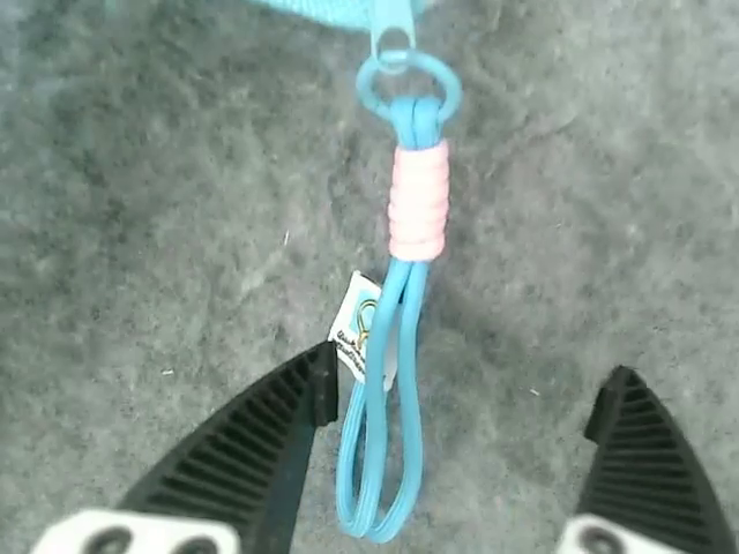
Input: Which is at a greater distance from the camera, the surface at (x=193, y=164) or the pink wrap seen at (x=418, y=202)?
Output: The surface at (x=193, y=164)
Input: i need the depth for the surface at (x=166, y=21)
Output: 15.7 cm
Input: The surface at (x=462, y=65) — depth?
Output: 16.6 cm
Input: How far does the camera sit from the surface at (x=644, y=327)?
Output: 18.0 cm
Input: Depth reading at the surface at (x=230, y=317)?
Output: 16.9 cm
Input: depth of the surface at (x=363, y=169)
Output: 16.7 cm
